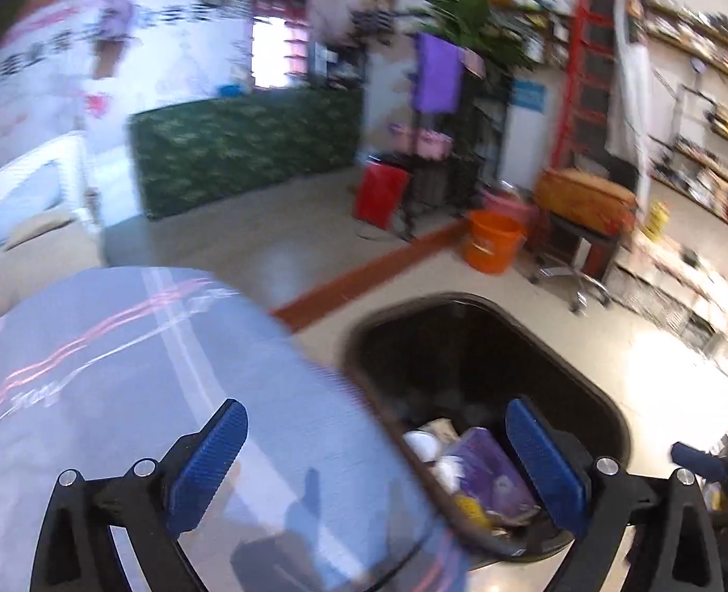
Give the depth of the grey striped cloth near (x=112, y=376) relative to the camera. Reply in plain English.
It's about 0.7 feet away.
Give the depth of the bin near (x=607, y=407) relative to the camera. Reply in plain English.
It's about 0.8 feet away.
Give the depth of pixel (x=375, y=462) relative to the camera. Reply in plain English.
It's about 0.5 feet away.
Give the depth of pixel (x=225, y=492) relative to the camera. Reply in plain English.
It's about 0.5 feet away.
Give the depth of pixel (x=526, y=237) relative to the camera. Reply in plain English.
It's about 6.0 feet away.
